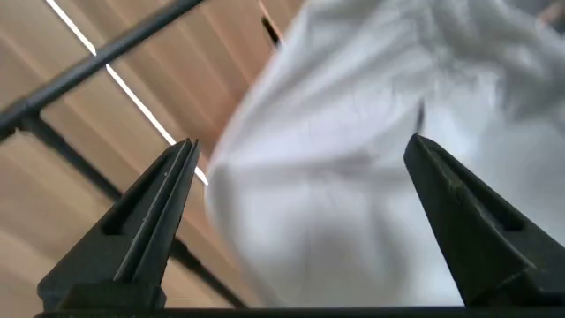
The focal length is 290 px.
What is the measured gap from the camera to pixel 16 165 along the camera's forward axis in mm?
547

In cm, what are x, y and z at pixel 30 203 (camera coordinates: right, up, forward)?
(-51.4, -8.8, 57.8)

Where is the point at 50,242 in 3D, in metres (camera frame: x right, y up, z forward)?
(-0.505, -0.179, 0.618)

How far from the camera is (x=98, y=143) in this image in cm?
59.9

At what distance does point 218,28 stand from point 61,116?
365mm

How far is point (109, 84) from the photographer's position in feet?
1.857

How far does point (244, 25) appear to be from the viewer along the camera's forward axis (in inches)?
25.63

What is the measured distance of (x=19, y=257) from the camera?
0.598 meters

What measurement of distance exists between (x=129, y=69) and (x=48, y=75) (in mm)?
137

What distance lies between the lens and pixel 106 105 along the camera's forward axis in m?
0.579

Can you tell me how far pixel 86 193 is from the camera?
24.48 inches

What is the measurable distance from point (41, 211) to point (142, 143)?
0.247 m

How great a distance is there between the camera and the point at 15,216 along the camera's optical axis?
0.574 meters

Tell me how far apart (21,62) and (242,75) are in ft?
1.356

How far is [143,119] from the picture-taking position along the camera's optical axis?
0.614m

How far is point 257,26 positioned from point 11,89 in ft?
1.630

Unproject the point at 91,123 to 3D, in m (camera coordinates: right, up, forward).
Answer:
(-0.390, 0.076, 0.581)

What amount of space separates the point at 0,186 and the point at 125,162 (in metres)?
0.221
